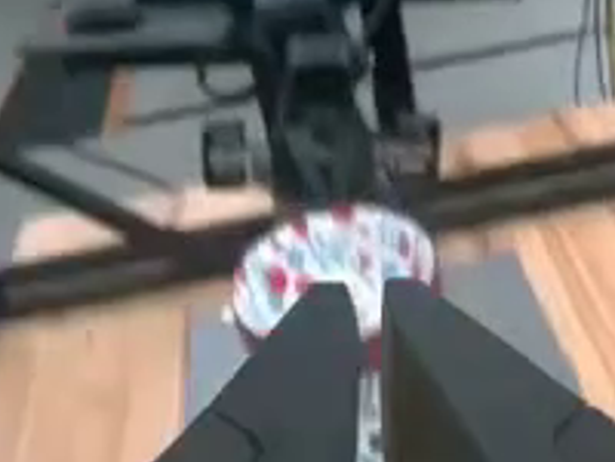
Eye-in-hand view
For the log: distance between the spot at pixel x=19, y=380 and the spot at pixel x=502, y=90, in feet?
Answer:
~7.1 ft
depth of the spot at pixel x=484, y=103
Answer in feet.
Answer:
~9.3 ft
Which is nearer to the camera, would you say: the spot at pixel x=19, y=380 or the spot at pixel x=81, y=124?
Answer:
The spot at pixel x=19, y=380
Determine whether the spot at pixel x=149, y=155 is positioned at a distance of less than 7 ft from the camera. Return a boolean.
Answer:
False
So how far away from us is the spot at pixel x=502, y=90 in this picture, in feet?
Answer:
~9.3 ft
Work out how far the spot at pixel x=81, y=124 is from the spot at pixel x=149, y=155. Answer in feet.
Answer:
~1.1 ft
